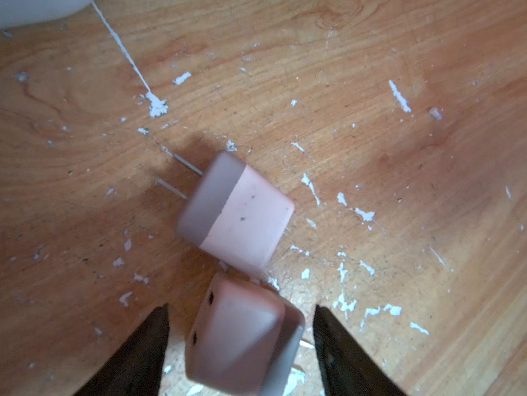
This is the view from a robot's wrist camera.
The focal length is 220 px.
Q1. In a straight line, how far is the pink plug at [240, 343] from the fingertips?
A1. 0.010 metres

